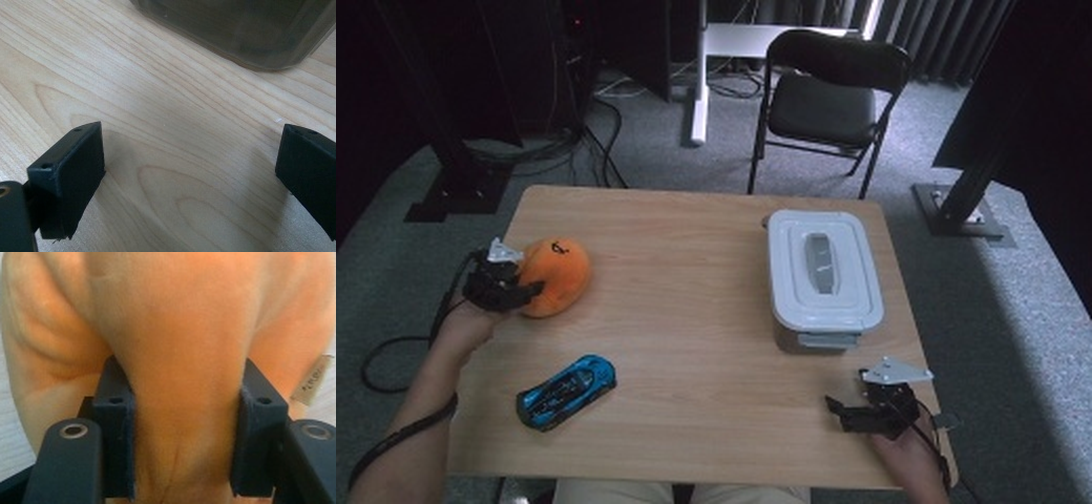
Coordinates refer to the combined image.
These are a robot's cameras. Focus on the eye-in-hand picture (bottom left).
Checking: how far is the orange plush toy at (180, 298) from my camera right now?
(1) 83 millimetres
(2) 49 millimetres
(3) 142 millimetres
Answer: 1
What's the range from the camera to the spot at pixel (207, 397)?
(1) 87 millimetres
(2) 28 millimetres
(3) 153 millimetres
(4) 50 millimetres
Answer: 1
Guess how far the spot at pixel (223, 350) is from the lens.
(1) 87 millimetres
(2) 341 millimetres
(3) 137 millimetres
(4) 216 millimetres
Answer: 1
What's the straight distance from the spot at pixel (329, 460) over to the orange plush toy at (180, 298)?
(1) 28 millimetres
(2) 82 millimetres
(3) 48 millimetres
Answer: 3
